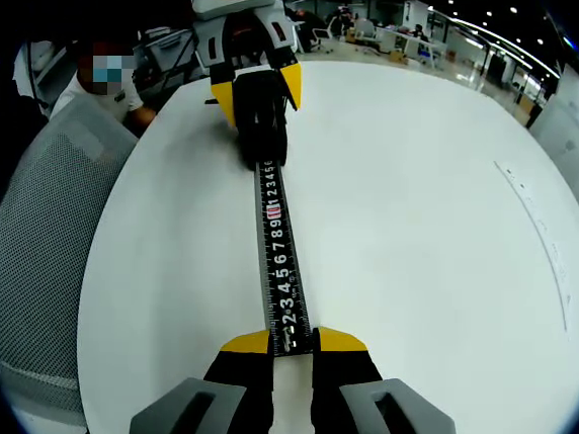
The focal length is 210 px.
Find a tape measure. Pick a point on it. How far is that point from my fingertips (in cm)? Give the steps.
Where the fingertips would meet: at (301, 322), depth ≈ 12.5 cm
Tape measure: at (288, 323), depth ≈ 11.6 cm
Ahead = object depth − fingertip depth = 11.6 − 12.5 = -0.9 cm
Right of the fingertips ≈ -0.7 cm
Down from the fingertips ≈ -0.4 cm
Total distance = √(ahead² + right² + down²) = √((-0.9)² + (-0.7)² + (-0.4)²) = 1.2 cm
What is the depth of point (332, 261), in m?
0.152
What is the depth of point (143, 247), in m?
0.163
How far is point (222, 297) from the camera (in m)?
0.140
